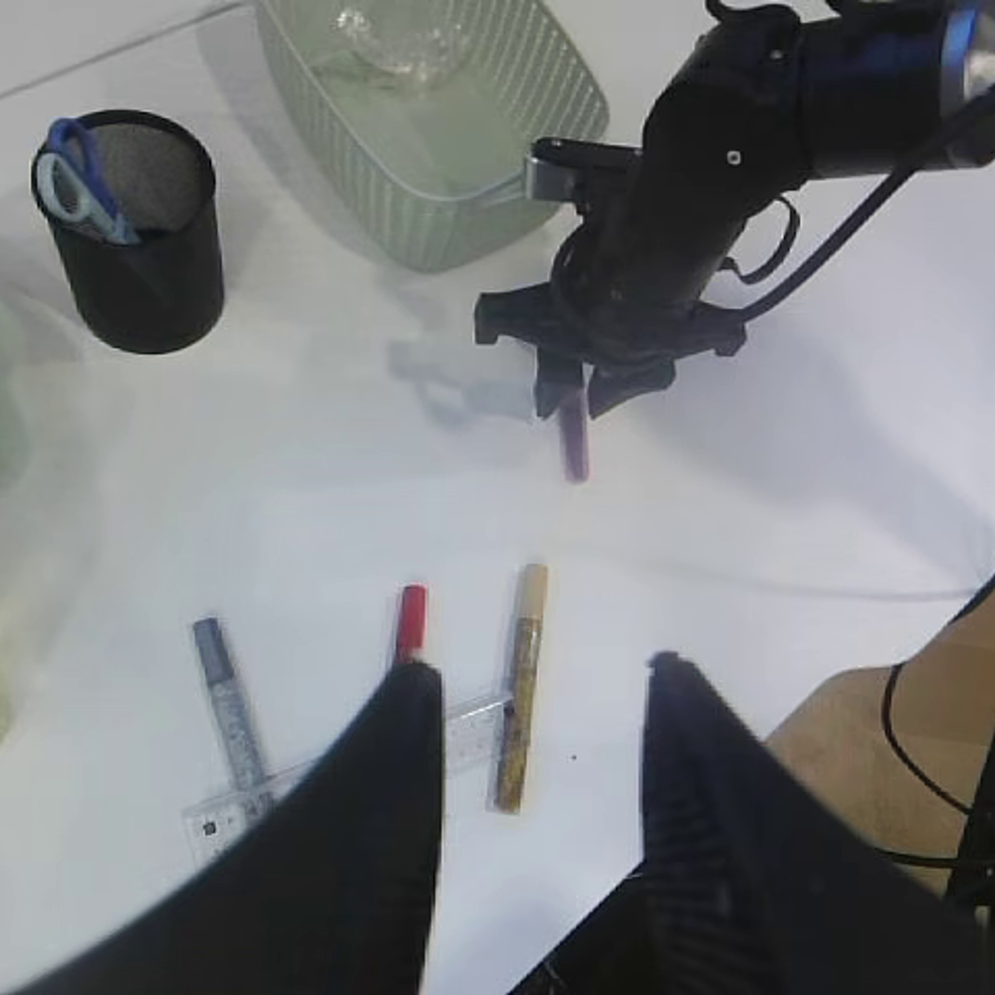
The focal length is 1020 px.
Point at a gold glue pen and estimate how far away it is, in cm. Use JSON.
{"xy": [533, 585], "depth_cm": 55.8}
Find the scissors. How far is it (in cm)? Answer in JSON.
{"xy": [73, 191], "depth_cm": 49.3}
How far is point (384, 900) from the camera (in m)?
0.082
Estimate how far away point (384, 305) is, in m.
0.620
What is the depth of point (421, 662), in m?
0.536
